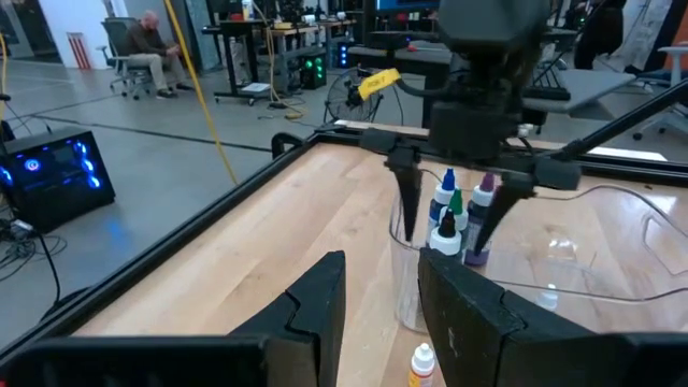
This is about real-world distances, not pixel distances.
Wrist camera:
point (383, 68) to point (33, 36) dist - 6.34 m
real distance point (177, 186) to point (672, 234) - 2.55 m
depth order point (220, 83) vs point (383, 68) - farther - point (220, 83)
